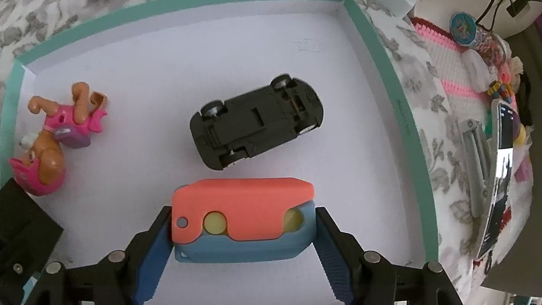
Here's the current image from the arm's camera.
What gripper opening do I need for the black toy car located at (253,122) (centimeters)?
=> ~3.3 centimeters
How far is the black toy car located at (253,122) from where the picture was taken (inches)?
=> ~4.8 inches
